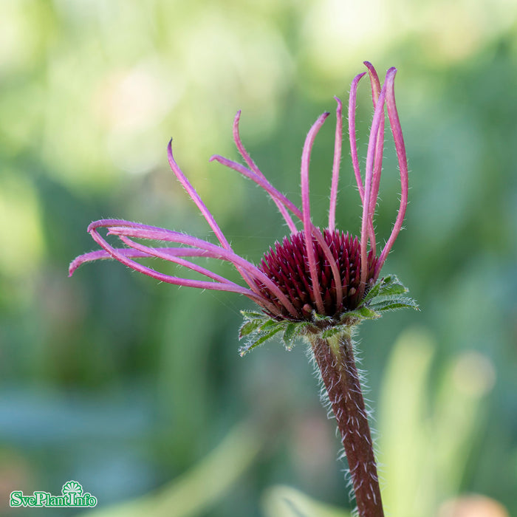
[request] Looking at this picture, how long is the drooping pink petal near (368,185) (meters)? A rough figure will do.
[reply] In real life, the drooping pink petal near (368,185) is about 0.04 m long.
[request] When you look at this picture and think about how far things are from the camera, which would you say is nearer, the dark maroon cone near (300,278) or the hairy stem near (350,418)?
[reply] Checking the dark maroon cone near (300,278) against the hairy stem near (350,418), the one with less depth is the hairy stem.
[request] In this picture, how far from the camera is the drooping pink petal near (368,185) (meters)? A rough figure will do.
[reply] From where the picture was taken, the drooping pink petal near (368,185) is about 0.16 m away.
[request] Is the dark maroon cone near (300,278)'s width under 0.049 m? Write 1 for yes and 0 for no.
[reply] 1
